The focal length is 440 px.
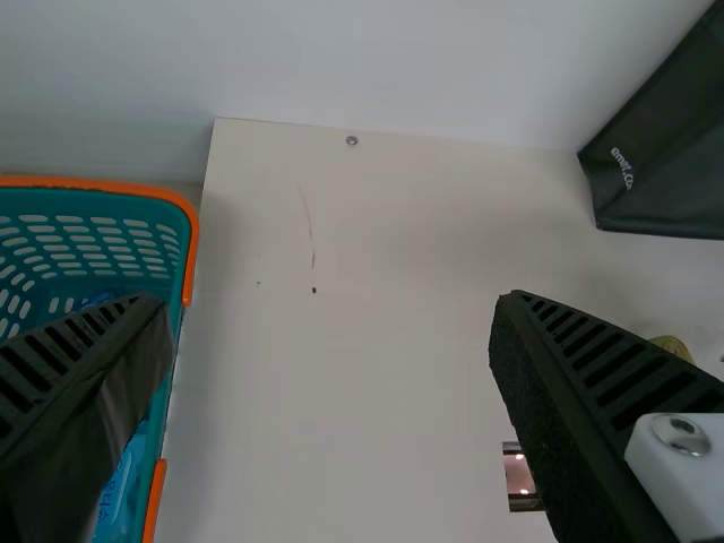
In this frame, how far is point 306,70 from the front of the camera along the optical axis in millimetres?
487

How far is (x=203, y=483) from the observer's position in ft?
1.234

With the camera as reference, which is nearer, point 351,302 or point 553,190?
point 351,302

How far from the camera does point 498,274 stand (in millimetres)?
513

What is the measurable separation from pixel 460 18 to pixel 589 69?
6.74 inches

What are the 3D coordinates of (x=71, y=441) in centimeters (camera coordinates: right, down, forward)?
(-4.8, 2.9, 7.3)

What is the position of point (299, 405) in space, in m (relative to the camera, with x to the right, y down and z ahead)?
(-0.059, 0.133, 0.416)

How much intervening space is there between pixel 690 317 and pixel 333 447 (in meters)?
0.456

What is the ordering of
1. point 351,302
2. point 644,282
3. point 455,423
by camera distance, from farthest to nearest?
point 644,282 → point 351,302 → point 455,423

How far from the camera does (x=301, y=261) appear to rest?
18.91 inches

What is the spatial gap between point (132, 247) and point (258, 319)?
0.193 meters

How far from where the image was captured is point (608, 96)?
0.530 m

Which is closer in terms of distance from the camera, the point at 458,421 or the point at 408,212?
the point at 458,421

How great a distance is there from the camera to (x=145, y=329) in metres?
0.096

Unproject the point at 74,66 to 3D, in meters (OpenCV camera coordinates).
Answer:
(-0.311, -0.214, 0.471)

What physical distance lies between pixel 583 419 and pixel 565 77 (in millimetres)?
532

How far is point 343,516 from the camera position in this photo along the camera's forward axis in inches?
15.04

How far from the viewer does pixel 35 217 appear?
45.9 cm

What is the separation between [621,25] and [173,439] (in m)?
0.591

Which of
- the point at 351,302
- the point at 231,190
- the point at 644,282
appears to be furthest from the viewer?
the point at 644,282

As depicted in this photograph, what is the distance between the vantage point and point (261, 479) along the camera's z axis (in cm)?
38.5

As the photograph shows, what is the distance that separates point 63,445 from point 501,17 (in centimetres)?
49.6
